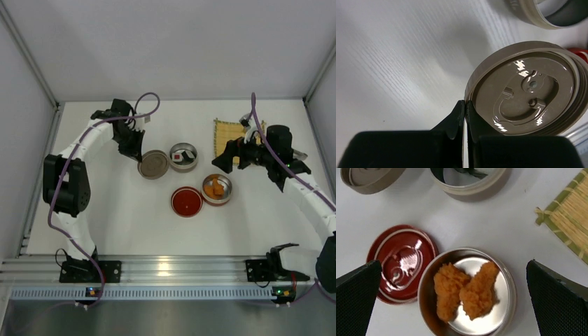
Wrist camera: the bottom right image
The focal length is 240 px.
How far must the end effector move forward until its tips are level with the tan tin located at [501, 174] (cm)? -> 17.3 centimeters
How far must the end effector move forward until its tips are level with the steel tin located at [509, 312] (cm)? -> 1.9 centimeters
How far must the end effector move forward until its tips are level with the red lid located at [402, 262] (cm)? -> 11.8 centimeters
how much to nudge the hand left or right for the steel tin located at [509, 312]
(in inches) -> Right 2.3 inches
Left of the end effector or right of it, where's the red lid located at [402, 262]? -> Left
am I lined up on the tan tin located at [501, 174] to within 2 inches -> No
